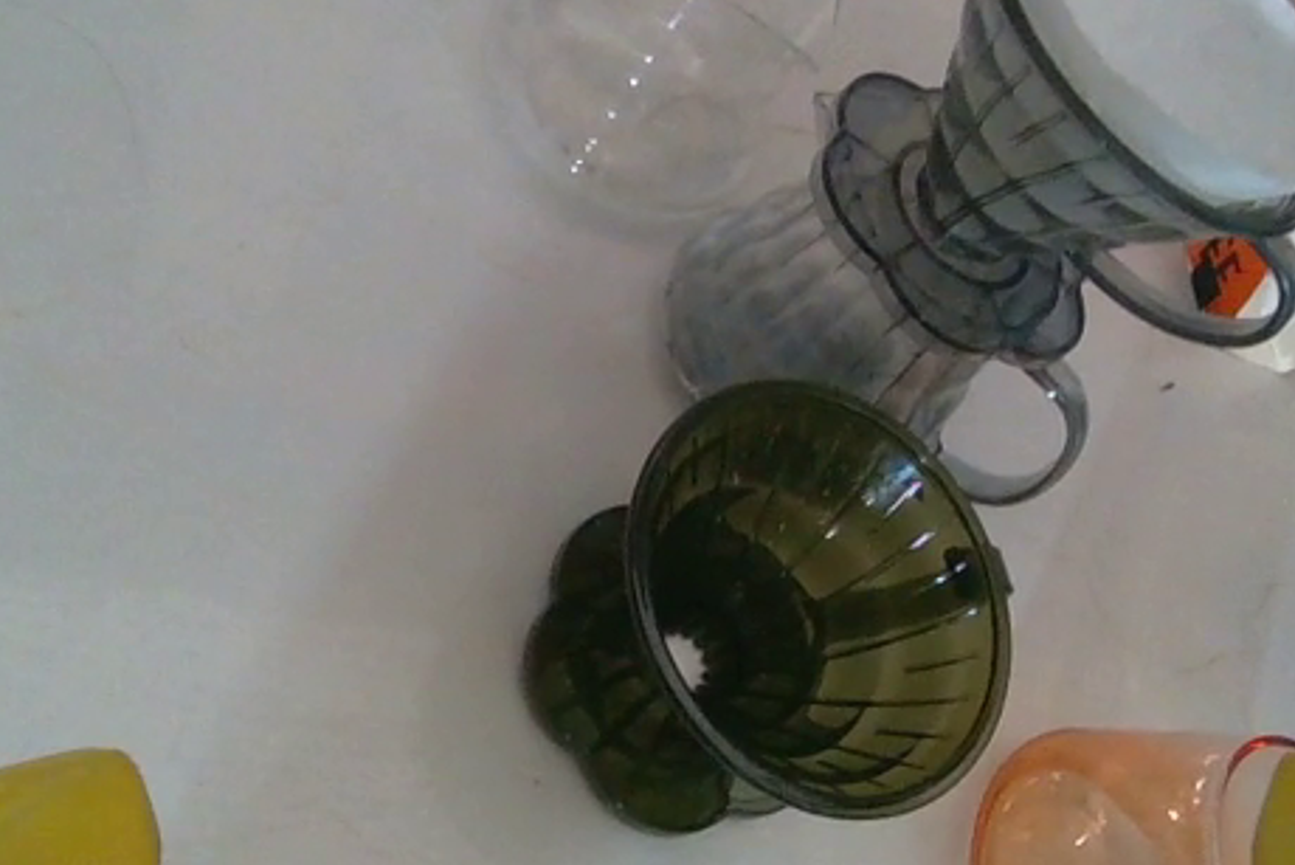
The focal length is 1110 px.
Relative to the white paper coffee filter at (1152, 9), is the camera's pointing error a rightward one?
no

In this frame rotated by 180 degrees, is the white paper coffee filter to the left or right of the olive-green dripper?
left

